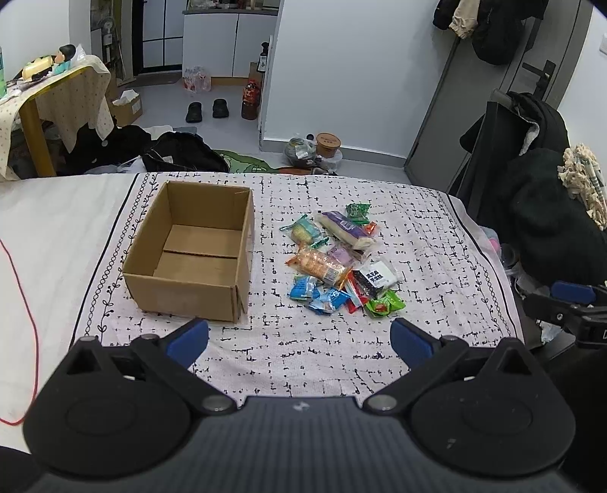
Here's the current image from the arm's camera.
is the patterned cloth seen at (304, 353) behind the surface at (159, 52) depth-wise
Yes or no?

No.

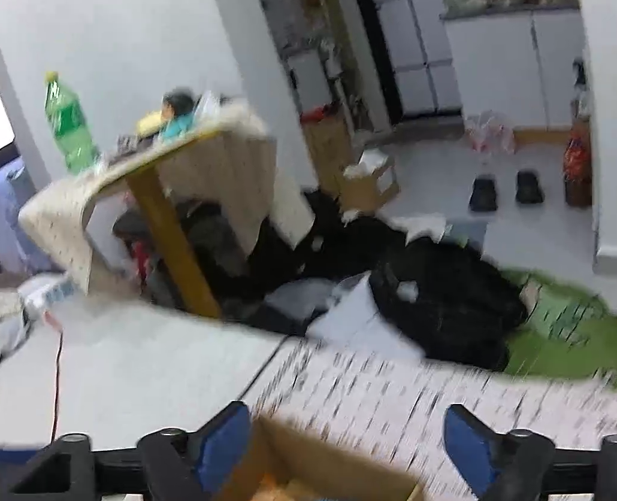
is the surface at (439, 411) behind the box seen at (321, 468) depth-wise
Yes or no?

Yes.

